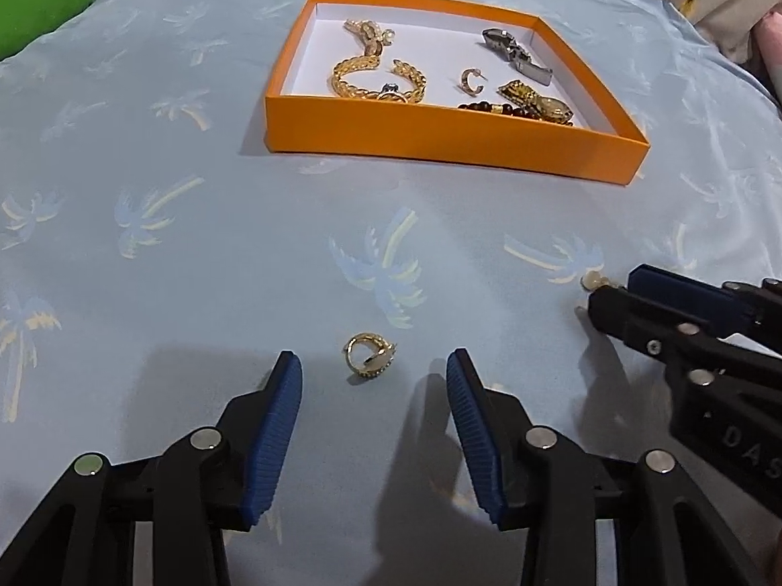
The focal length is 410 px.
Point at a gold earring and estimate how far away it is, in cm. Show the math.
Location: (367, 355)
Edges: (347, 341), (387, 368)
Apparent span = sqrt((387 - 347)^2 + (368 - 341)^2) = 48 px
Real span: about 1.6 cm
Distance = focal length * real span / apparent span = 410 * 1.6 / 48 = 13.7 cm
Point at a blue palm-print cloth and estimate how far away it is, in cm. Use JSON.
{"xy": [169, 253], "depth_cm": 15.4}
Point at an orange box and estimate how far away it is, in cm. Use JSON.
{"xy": [438, 142], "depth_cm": 19.2}
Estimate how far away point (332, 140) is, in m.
0.192
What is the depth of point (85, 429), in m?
0.104
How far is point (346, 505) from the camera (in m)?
0.103
